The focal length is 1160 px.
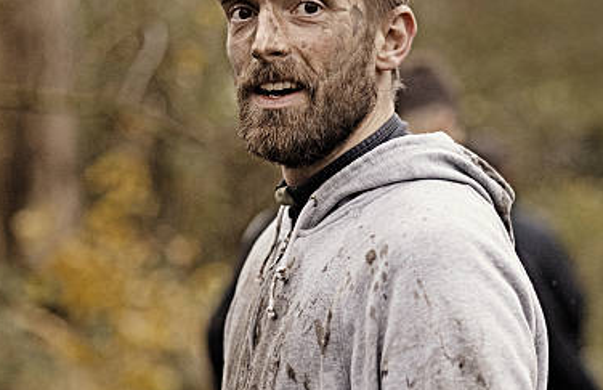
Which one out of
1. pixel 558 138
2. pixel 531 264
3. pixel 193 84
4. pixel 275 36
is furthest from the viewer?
pixel 558 138

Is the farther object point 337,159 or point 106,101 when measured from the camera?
point 106,101

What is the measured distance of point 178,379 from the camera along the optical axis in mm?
9094

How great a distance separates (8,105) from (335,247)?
10.9 ft

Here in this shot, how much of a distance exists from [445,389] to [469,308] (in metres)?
0.12

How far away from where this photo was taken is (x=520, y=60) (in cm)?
2052

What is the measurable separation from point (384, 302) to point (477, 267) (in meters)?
0.15

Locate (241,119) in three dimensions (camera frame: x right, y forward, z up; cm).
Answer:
(-11, 216, 14)

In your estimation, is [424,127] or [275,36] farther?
[424,127]

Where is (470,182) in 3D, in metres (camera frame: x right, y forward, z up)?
(0.29, 1.99, 0.02)

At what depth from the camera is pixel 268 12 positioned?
81.9 inches

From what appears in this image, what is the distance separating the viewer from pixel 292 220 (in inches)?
89.2

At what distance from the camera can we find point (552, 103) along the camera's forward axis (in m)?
19.1

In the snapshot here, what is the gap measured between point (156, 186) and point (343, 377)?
937 cm

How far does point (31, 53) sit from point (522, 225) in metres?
5.72

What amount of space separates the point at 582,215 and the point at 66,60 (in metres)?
7.88

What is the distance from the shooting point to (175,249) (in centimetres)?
854

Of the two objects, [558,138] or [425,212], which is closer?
[425,212]

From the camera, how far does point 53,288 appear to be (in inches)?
295

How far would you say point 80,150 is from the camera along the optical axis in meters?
10.5

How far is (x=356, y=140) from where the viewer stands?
2.13 meters

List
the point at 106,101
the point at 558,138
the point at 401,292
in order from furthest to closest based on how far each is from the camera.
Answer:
the point at 558,138, the point at 106,101, the point at 401,292

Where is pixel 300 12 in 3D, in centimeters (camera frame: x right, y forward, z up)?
(0, 207, 33)
